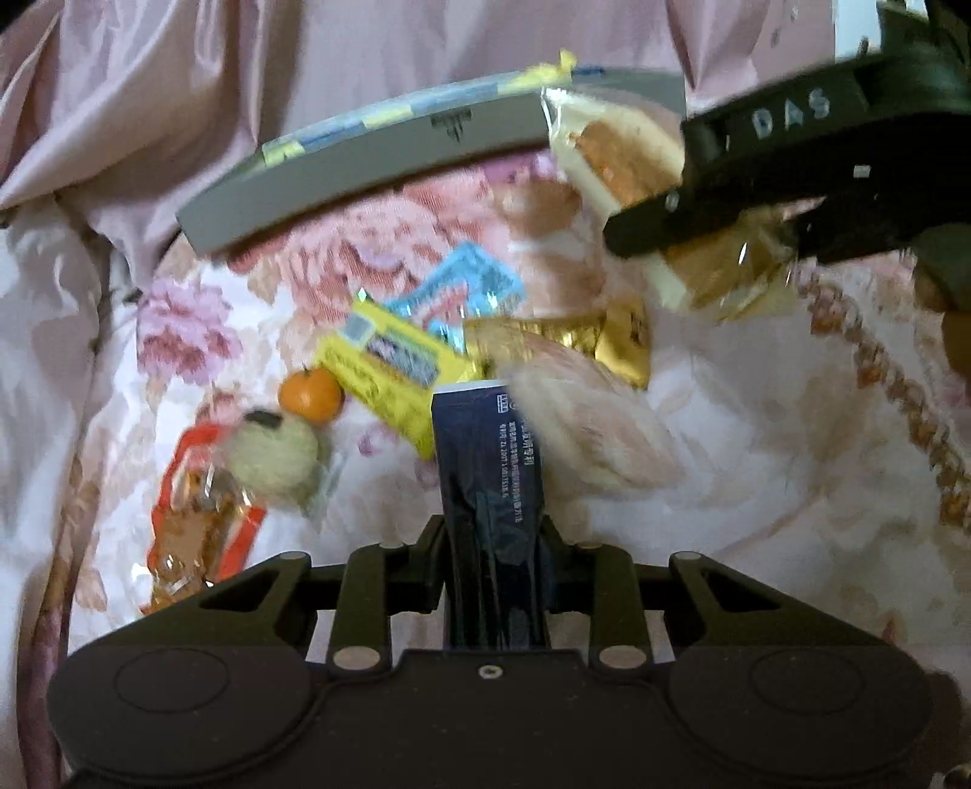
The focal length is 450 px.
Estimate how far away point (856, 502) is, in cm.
15.5
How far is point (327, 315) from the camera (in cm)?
27.6
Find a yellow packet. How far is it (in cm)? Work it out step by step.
Location: (389, 363)
Opposite edges: (371, 408), (419, 329)
Size in pixels = √((419 - 371)² + (408 - 329)²) = 92 px
True size ≈ 4.9 cm
Distance from the camera = focal length × true size / size in pixels = 450 × 4.9 / 92 = 24.0 cm
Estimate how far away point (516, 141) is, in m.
0.242
